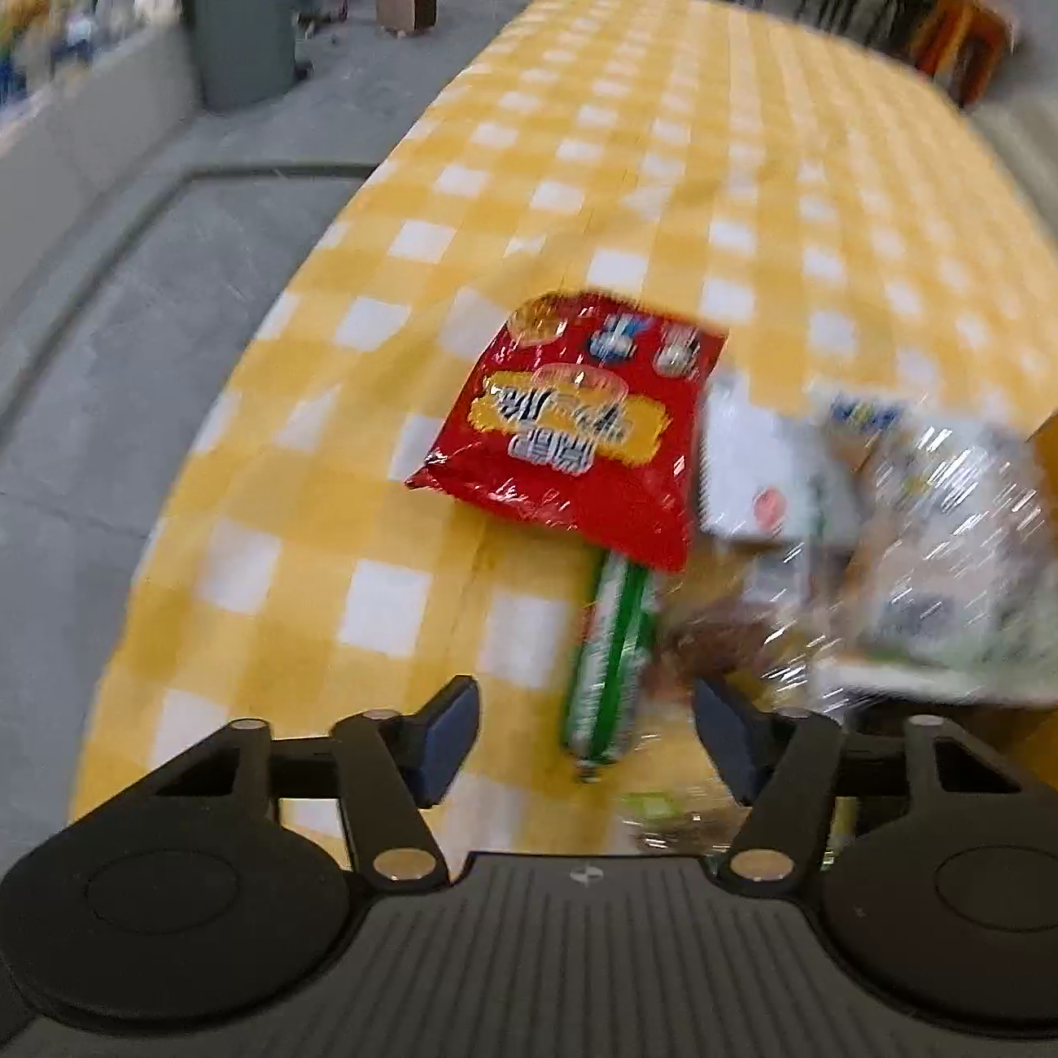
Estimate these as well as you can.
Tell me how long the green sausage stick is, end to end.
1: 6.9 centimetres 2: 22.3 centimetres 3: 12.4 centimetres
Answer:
1
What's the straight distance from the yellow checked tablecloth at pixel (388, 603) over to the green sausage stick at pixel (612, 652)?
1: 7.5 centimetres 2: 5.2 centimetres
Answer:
1
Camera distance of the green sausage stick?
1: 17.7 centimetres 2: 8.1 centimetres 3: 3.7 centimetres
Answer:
1
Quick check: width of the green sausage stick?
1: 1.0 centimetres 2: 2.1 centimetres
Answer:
2
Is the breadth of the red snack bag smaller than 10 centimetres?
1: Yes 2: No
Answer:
1
